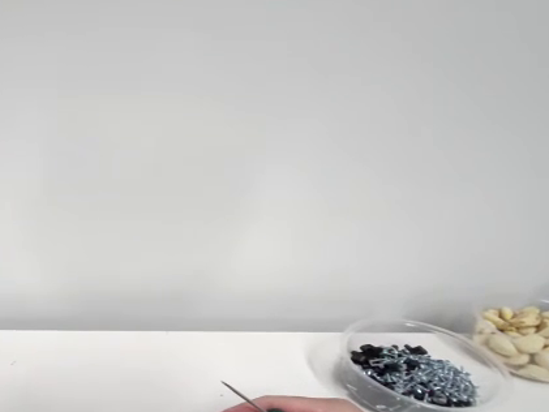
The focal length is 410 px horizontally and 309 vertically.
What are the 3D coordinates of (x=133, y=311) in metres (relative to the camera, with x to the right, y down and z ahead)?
(-0.187, 0.192, 0.527)

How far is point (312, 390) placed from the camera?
0.420 meters

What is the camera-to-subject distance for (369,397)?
15.87 inches

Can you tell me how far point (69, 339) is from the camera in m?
0.416

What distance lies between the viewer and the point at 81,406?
32.2cm

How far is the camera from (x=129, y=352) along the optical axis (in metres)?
0.409

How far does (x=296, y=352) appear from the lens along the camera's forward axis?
0.477 metres

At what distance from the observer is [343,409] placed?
280 millimetres

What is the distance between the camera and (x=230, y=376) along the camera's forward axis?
1.351 ft

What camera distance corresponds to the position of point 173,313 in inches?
21.68
